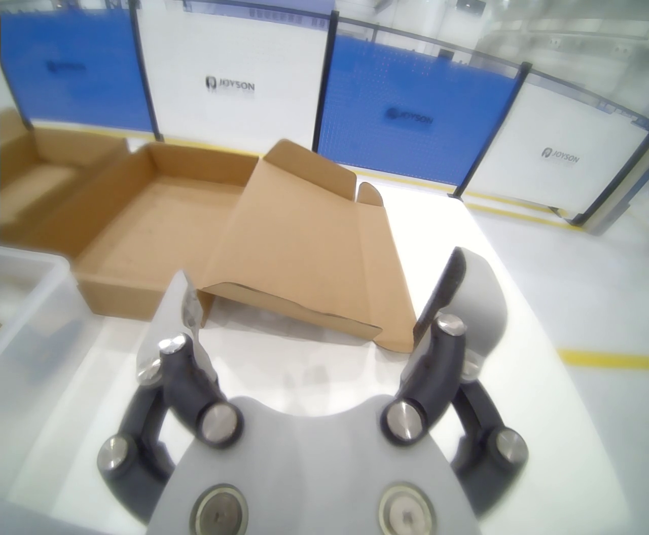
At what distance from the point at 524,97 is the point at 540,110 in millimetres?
207

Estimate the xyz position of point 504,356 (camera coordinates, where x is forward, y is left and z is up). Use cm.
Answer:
(30.8, -24.8, -12.9)

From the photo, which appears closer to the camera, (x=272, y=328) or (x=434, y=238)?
(x=272, y=328)

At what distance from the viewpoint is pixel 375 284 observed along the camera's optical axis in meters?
0.35

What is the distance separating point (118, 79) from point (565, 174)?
13.835 feet

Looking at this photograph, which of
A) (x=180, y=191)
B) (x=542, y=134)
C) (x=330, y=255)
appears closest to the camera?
(x=330, y=255)

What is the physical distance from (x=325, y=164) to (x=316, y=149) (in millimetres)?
1948

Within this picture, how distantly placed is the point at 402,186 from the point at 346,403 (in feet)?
8.06

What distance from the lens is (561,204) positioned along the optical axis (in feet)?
8.08

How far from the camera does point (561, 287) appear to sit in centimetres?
173.9

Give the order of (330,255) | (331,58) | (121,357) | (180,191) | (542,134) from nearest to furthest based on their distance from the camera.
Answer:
1. (121,357)
2. (330,255)
3. (180,191)
4. (331,58)
5. (542,134)

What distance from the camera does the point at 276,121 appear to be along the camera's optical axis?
2.11 metres

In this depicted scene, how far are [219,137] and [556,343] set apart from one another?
300.8cm

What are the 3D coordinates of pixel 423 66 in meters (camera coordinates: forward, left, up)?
(1.748, -0.806, 1.445)

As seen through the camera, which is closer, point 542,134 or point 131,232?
point 131,232

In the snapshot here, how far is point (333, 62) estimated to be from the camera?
5.840ft

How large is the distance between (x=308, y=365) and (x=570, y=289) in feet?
8.03

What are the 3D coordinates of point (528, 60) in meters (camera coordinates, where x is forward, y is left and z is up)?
(1.678, -1.629, 1.522)

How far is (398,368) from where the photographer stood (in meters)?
0.28

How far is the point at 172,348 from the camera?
0.08m

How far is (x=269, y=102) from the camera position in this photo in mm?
2006

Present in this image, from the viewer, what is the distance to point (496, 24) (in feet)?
5.12

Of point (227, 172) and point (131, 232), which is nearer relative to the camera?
point (131, 232)
